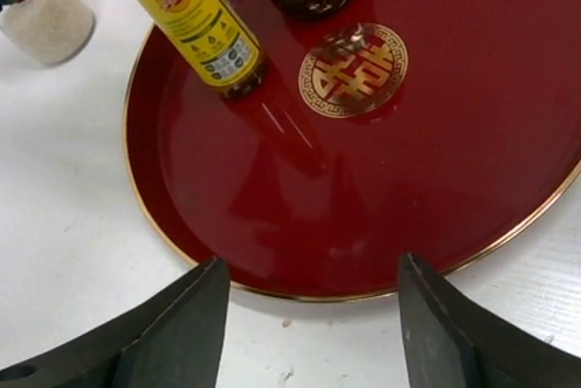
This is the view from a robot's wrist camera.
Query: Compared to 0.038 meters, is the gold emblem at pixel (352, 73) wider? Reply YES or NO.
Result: YES.
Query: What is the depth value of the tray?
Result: Approximately 0.318 meters.
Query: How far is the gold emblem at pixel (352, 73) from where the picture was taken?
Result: 0.333 meters from the camera.
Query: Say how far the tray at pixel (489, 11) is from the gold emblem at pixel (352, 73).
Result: About 0.089 meters.
